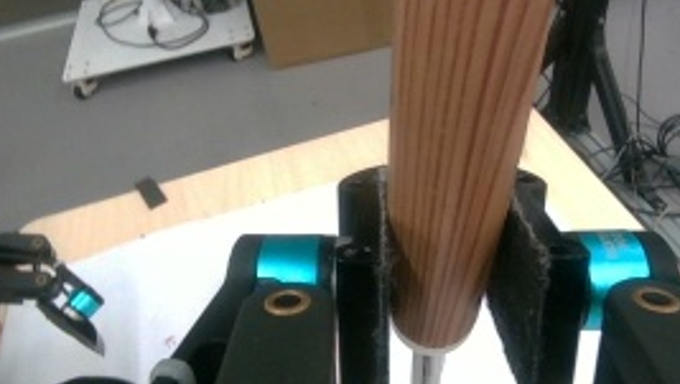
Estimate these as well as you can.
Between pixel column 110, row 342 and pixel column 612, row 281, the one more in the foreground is pixel column 612, row 281.
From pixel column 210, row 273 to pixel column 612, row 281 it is 47 cm.
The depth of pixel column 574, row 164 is 57 cm.
